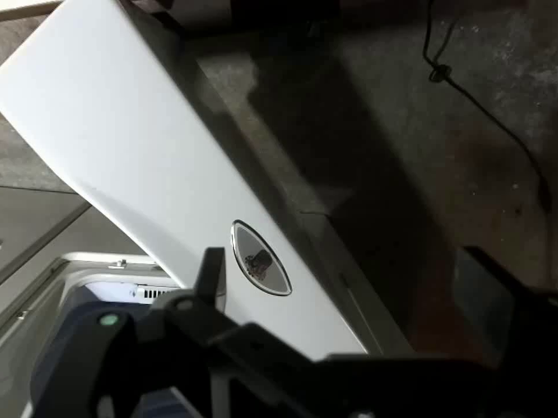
The distance between the camera and the spot at pixel 408,21 comes out to 1.16 m.
The camera sees the spot at pixel 446,158 at a depth of 1.30 m.
The distance between the camera and the spot at pixel 531,128 comes out to 1.28 m.
From the lens, the spot at pixel 482,164 is about 1.31 m away.
The distance separating the spot at pixel 439,44 and the spot at pixel 313,91 is roughly 0.36 m.
The spot at pixel 303,110 and the spot at pixel 446,158 are 0.46 m apart.
The estimated depth of the spot at pixel 303,110 from the camera is 1.22 m.
The spot at pixel 439,44 is at a depth of 1.19 m.
